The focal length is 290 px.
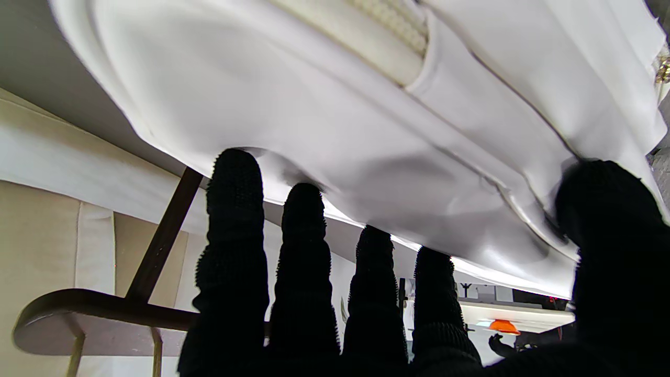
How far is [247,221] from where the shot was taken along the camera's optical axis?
0.082 metres

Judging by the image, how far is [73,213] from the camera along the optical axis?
321 mm

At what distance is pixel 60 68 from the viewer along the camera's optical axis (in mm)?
215

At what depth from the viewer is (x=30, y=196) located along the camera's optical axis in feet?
0.963

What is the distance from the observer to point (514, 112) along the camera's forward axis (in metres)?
0.072

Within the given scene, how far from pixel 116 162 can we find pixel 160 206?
8.8 cm

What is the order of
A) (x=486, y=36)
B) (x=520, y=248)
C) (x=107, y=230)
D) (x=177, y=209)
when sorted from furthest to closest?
(x=107, y=230), (x=177, y=209), (x=520, y=248), (x=486, y=36)

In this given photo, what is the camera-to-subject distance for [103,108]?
0.848 feet

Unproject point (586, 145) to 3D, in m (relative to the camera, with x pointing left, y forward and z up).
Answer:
(-0.065, 0.076, 0.011)

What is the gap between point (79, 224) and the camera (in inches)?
12.66

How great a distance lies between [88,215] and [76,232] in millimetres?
22

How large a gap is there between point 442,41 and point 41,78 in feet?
1.046

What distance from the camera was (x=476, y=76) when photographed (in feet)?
0.223

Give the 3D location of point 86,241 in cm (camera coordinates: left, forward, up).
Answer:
(29.2, 32.4, -6.3)

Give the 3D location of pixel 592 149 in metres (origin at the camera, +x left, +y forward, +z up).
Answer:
(-0.067, 0.076, 0.010)

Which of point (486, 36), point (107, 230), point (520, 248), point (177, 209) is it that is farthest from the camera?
point (107, 230)

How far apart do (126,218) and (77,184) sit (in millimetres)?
65

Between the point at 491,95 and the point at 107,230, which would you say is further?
the point at 107,230

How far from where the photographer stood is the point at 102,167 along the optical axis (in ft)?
1.128

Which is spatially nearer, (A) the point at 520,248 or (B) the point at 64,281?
(A) the point at 520,248

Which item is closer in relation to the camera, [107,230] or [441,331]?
[441,331]

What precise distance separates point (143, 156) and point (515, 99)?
0.398 m
